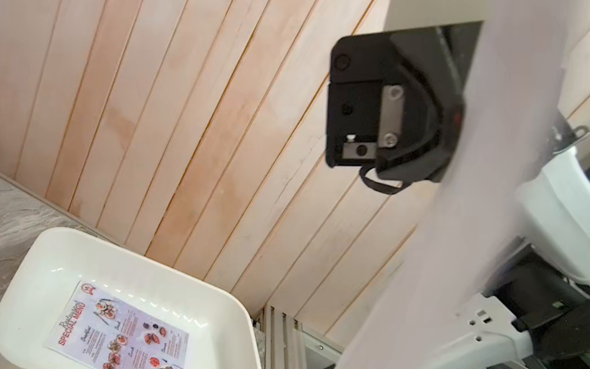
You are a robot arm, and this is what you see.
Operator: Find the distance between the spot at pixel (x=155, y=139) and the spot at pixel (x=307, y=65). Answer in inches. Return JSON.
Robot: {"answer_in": 11.3}
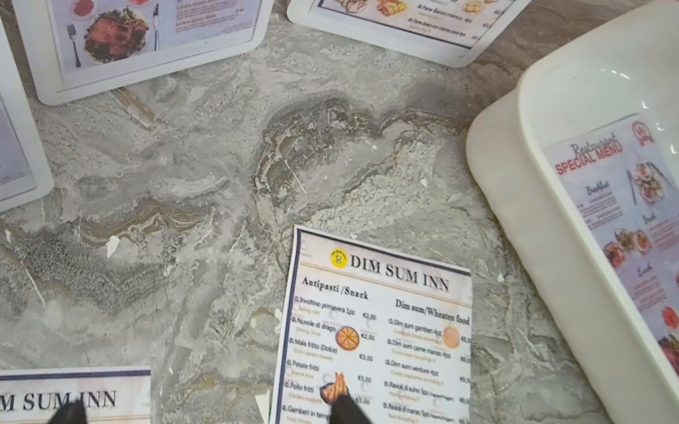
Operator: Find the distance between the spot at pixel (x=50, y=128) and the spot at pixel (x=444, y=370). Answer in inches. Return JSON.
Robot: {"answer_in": 11.9}
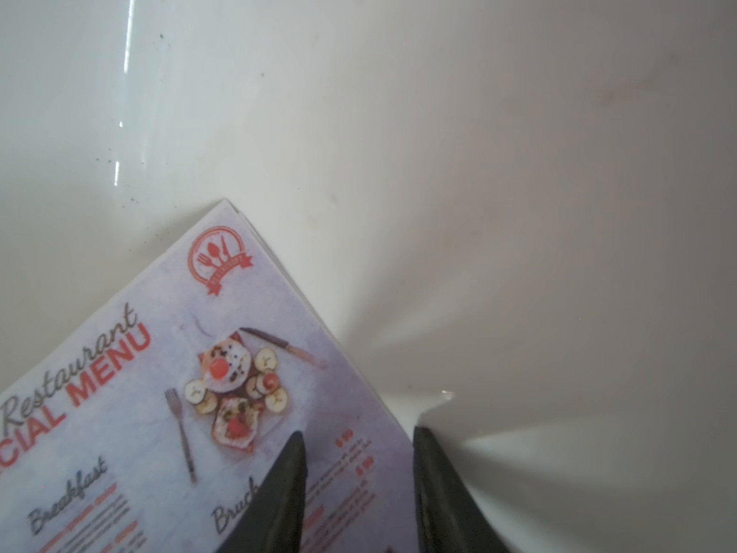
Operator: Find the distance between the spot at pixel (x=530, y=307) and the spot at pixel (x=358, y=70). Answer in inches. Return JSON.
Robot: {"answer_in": 2.5}
